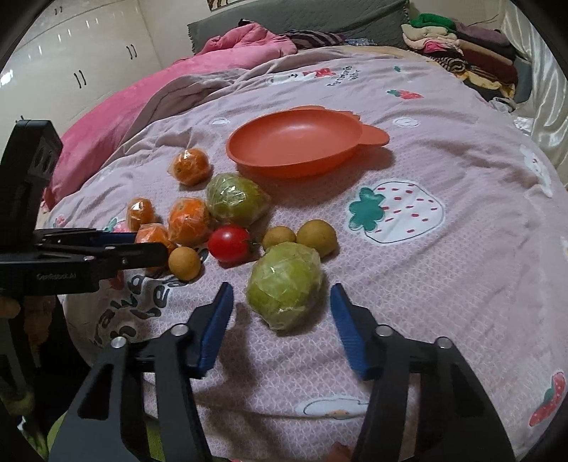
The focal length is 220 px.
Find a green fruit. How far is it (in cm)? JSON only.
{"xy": [318, 235], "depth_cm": 13.8}
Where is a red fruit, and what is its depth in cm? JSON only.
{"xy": [229, 241], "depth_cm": 14.8}
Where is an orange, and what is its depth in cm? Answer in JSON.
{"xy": [188, 222], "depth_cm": 15.9}
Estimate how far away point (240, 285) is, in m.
0.139
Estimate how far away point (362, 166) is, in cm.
16.9
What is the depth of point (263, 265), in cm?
11.5
